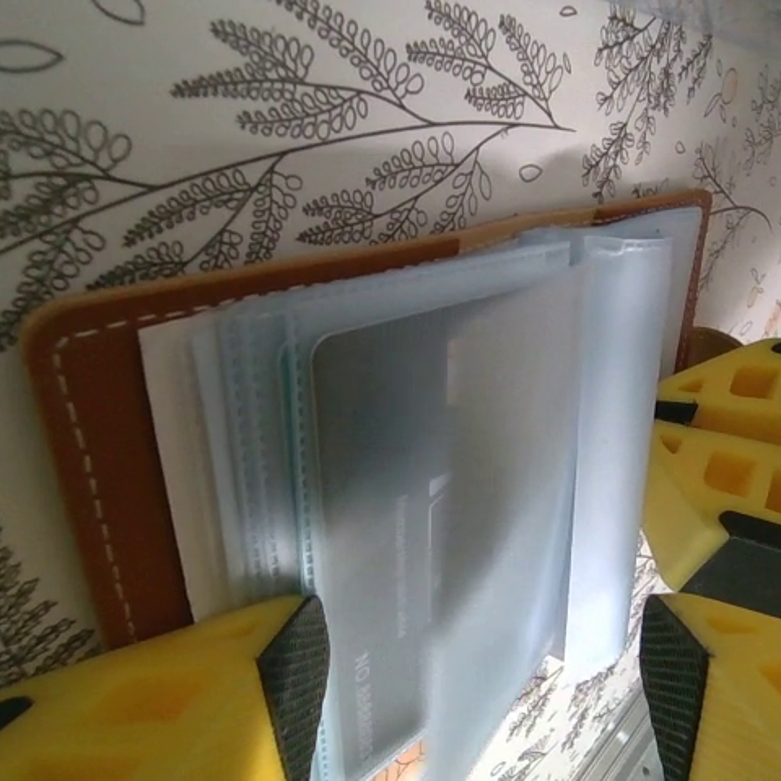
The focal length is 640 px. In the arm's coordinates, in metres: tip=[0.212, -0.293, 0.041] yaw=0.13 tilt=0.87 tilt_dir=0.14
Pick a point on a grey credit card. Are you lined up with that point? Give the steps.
Grey credit card: pixel (420, 472)
Going straight down, the gripper lands at: (404, 573)
Gap right in the image ≈ 0.004 m
Gap up in the image ≈ 0.018 m
Image right, in the arm's axes = (cos(yaw), sin(yaw)) = (cos(0.13), sin(0.13)) = (0.992, 0.130)
Image up, in the arm's axes = (-sin(yaw), cos(yaw)) = (-0.130, 0.992)
Move = gap right * image right + gap up * image up = 0.004 * (0.992, 0.130) + 0.018 * (-0.130, 0.992) = (0.002, 0.018) m
Target = tip + move = (0.212, -0.293) + (0.002, 0.018) = (0.214, -0.275) m
Length of the move = sqrt(0.002^2 + 0.018^2) = 0.018 m
Lined up (within 0.02 m)? 0.018 < 0.02, so yes
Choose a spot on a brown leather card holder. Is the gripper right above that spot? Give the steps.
Brown leather card holder: pixel (85, 441)
Going straight down, the gripper lands at: (404, 573)
Gap right in the image ≈ -0.036 m
Gap up in the image ≈ 0.038 m
Image right, in the arm's axes = (cos(yaw), sin(yaw)) = (cos(0.13), sin(0.13)) = (0.992, 0.130)
Image up, in the arm's axes = (-sin(yaw), cos(yaw)) = (-0.130, 0.992)
Move = gap right * image right + gap up * image up = -0.036 * (0.992, 0.130) + 0.038 * (-0.130, 0.992) = (-0.041, 0.033) m
Target = tip + move = (0.212, -0.293) + (-0.041, 0.033) = (0.171, -0.260) m
Length of the move = sqrt((-0.041)^2 + 0.033^2) = 0.053 m
Lined up (within 0.02 m)? 0.053 >= 0.02, so no
